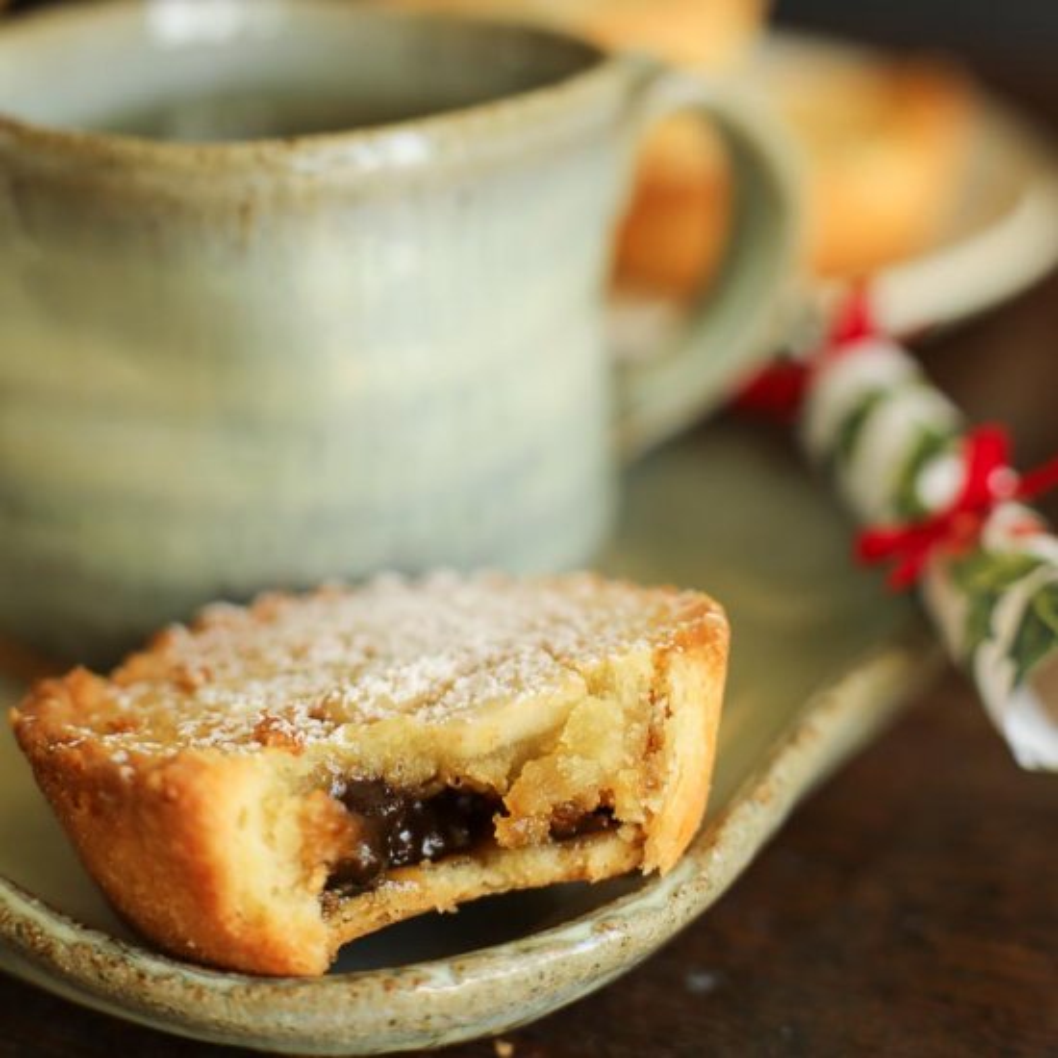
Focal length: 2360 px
Determine whether the mug handle is located at a distance greater than 6 inches from the camera.
Yep.
Please tell me the depth of the blurred pastry in background at <876, 156> as seen from the camera.
It's about 16.2 inches away.
Judge whether the golden pastry crust at <395, 714> lies more than 4.6 inches away from the camera.
Yep.
